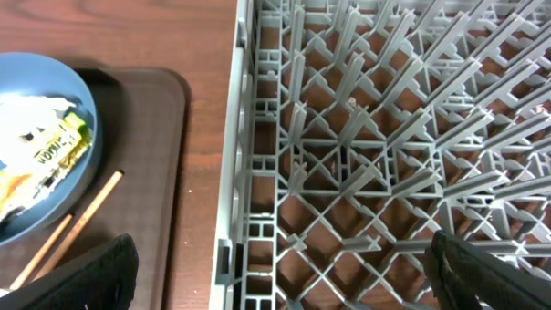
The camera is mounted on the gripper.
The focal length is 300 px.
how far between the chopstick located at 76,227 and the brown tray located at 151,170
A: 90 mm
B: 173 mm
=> A
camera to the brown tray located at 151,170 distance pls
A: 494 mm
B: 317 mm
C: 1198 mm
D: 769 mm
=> B
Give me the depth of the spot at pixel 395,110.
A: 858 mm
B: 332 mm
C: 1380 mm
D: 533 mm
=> B
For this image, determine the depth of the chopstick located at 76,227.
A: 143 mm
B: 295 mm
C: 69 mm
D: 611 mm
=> B
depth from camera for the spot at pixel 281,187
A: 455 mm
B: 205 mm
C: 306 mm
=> C
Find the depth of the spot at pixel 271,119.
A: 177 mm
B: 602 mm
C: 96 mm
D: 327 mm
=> D
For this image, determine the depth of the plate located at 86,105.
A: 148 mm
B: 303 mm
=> B
